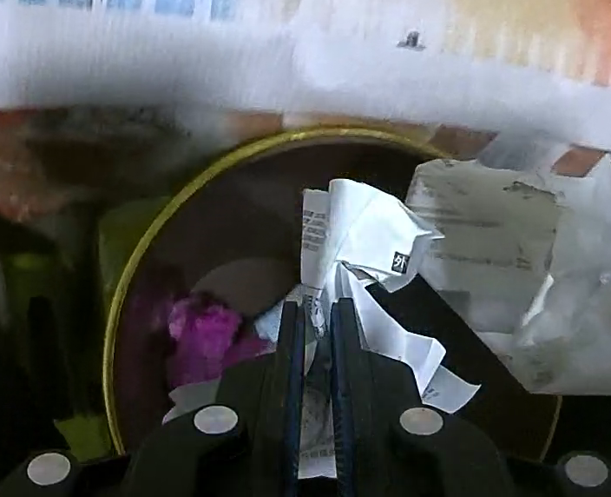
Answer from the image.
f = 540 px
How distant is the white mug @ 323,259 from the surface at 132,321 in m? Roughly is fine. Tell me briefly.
This photo doesn't show any white mug.
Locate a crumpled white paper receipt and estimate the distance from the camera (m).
368,250, 0.14 m
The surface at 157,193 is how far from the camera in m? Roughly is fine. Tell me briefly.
The surface at 157,193 sits about 0.32 m away.
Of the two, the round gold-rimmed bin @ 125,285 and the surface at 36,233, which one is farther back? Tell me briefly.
The surface at 36,233 is the farther one.
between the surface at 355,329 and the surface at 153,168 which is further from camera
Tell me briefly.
The surface at 153,168 is the farther one.
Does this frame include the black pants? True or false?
False
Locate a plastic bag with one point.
585,311
